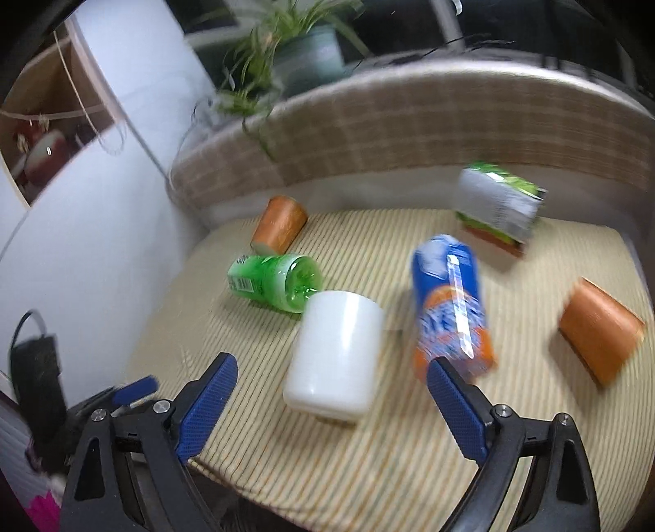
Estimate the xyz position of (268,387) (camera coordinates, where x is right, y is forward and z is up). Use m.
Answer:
(-0.065, 0.252, -0.112)

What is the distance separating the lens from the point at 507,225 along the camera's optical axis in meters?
0.208

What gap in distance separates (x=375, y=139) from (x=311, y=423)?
34.4 cm

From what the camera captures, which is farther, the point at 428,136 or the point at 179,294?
the point at 179,294

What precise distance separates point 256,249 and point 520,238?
0.356m

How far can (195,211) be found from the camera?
56.4cm

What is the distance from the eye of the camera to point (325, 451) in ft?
0.623

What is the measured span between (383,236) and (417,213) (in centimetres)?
6.6

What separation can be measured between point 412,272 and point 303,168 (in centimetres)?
25.8

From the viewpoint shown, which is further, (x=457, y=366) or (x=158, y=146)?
(x=158, y=146)

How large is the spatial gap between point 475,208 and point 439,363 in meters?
0.211

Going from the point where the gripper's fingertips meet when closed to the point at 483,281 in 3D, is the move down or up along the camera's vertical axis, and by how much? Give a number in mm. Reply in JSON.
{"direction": "up", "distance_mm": 40}

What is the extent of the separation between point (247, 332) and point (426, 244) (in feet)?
0.791

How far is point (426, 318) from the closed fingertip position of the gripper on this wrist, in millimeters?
91

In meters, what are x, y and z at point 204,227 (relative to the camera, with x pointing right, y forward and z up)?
(-0.337, 0.609, 0.153)

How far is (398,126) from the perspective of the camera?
0.265 meters

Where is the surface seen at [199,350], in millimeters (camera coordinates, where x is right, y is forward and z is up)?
(-190, 326, -97)

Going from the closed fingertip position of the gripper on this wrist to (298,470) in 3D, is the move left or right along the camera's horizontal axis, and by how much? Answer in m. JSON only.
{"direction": "left", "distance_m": 0.029}

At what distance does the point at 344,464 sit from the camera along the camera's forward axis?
17.7 cm

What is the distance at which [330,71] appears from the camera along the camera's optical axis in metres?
0.328

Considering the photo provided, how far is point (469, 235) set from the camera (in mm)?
277

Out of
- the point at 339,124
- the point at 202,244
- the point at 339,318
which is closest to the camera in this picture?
the point at 339,318

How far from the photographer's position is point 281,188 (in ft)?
1.392

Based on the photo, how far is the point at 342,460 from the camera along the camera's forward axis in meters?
0.180

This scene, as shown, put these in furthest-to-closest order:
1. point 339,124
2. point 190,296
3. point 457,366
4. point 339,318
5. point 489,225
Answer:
point 190,296 > point 339,124 > point 489,225 > point 339,318 > point 457,366

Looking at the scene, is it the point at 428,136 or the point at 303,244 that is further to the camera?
the point at 303,244

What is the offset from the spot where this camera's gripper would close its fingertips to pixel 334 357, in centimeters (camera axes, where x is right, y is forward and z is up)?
(0.3, 4.5, -1.6)
